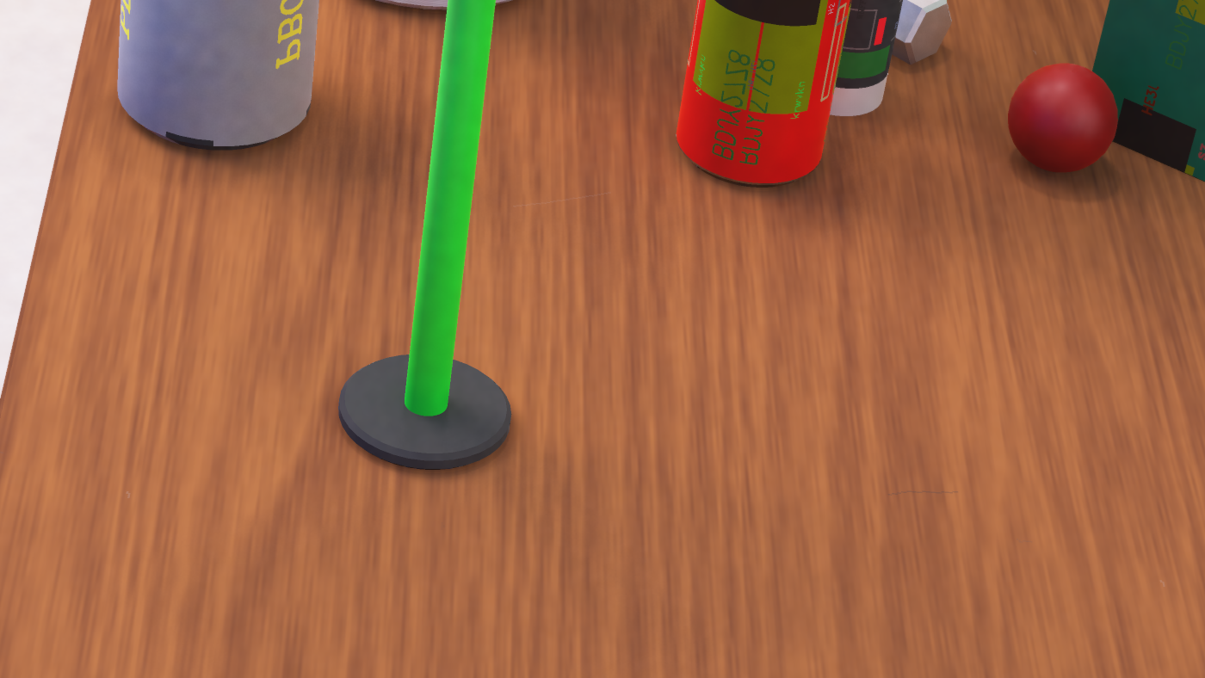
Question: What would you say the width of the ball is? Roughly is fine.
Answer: From the image, the width of the ball is estimated at 5 centimetres.

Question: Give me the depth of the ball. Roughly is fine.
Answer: The photo places the ball at a depth of 142 centimetres.

